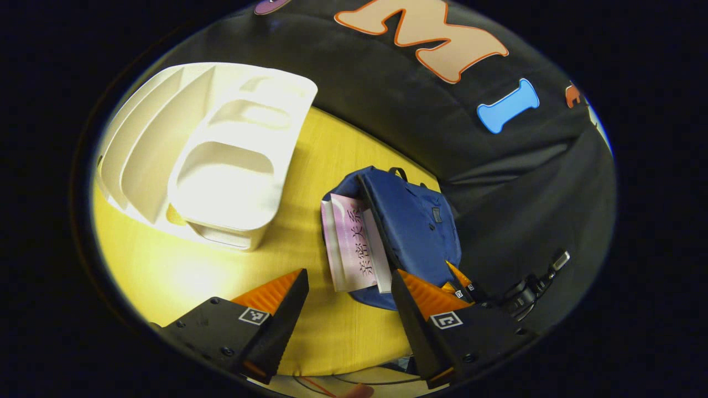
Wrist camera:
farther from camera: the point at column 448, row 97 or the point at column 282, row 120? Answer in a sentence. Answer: Between the point at column 448, row 97 and the point at column 282, row 120, the one lying at greater depth is the point at column 448, row 97.
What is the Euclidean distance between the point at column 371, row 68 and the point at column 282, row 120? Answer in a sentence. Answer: The straight-line distance between the point at column 371, row 68 and the point at column 282, row 120 is 31.0 cm.
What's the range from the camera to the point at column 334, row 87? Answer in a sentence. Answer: Measured from the camera, the point at column 334, row 87 is 37.7 cm away.
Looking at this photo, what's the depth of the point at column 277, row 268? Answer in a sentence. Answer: The image puts the point at column 277, row 268 at a depth of 23.4 cm.
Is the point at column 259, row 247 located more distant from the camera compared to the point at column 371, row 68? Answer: No.
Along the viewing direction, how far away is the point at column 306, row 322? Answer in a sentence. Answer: The distance between the lens and the point at column 306, row 322 is 21.2 cm.
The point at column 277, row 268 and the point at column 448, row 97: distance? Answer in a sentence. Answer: The actual distance between the point at column 277, row 268 and the point at column 448, row 97 is close to 58.8 cm.
